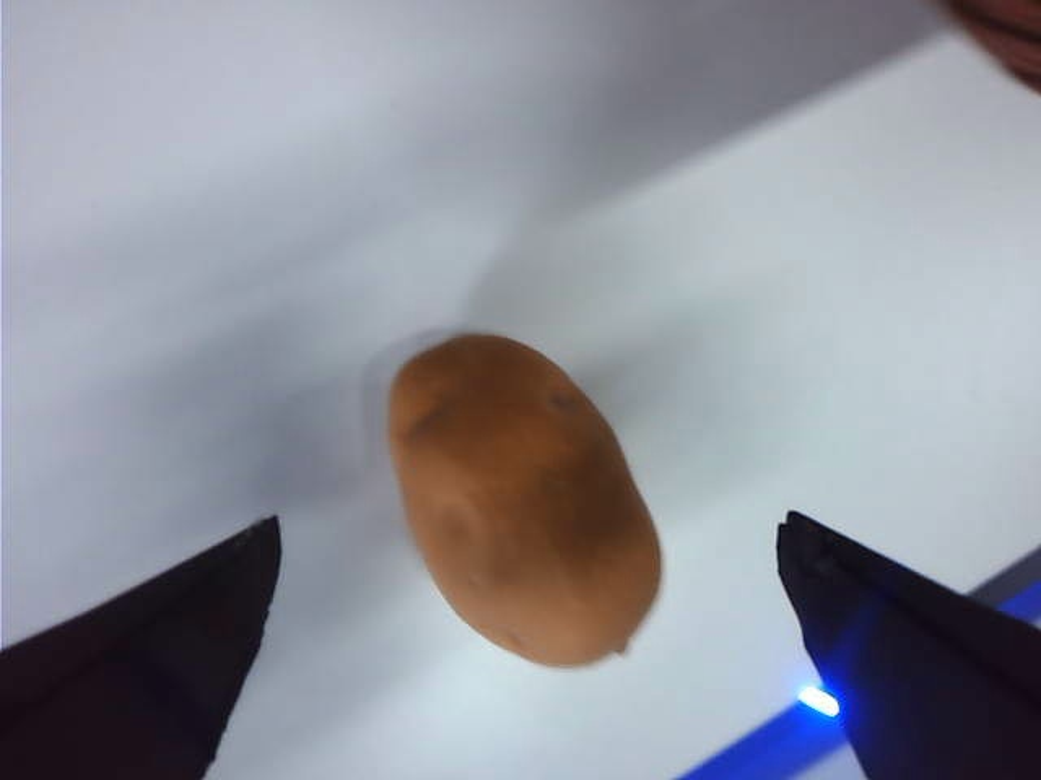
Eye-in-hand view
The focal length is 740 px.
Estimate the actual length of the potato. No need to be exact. 87 millimetres.
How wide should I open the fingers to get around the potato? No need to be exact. 56 millimetres.
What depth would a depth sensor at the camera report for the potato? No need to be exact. 165 millimetres.
